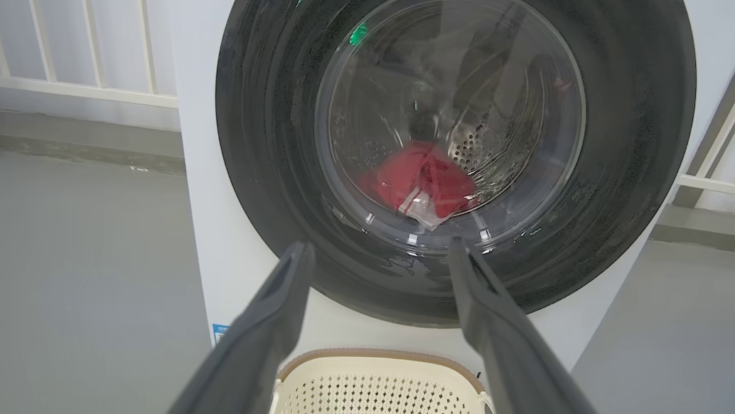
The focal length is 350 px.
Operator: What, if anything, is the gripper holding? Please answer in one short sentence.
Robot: The gripper is not holding anything.
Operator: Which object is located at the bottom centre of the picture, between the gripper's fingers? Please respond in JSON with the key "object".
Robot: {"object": "basket"}
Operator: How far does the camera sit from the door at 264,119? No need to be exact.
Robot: Roughly 350mm
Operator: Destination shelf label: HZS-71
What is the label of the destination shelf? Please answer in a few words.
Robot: HZS-71
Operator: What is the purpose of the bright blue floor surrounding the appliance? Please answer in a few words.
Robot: The floor is grey, not blue.
